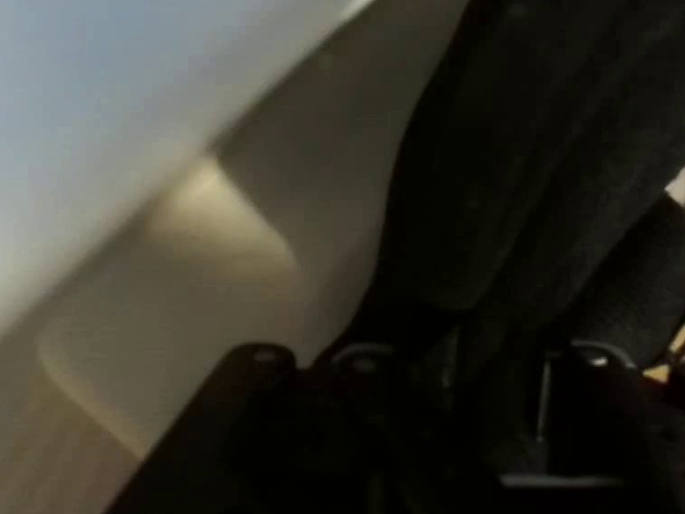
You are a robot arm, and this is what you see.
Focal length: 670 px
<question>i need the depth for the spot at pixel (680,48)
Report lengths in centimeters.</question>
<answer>Depth: 12.8 centimetres.</answer>
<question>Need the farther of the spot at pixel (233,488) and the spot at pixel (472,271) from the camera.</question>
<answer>Looks like the spot at pixel (472,271).</answer>
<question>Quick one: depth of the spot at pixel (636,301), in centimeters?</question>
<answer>14.1 centimetres from the camera.</answer>
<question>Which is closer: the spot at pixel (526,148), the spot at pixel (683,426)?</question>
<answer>Should be the spot at pixel (683,426).</answer>
